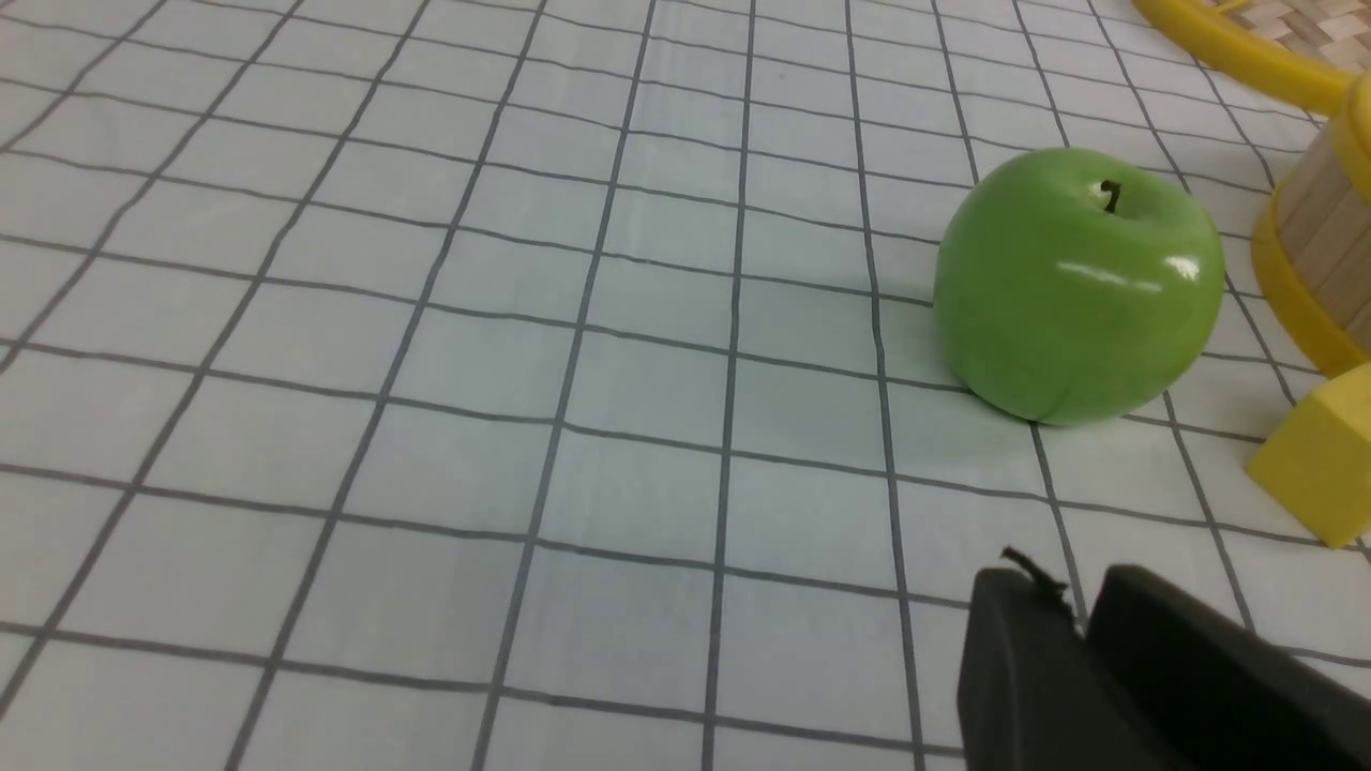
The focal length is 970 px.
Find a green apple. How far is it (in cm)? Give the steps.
Pixel: (1078, 287)
Opposite edges: (944, 236), (1203, 344)
Size in pixels = sqrt((1203 - 944)**2 + (344 - 236)**2) = 281 px
True size ~ 7.7 cm
Depth = focal length * true size / size in pixels = 970 * 7.7 / 281 = 26.6 cm
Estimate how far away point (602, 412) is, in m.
0.276
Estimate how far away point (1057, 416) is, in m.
0.292
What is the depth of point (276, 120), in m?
0.354
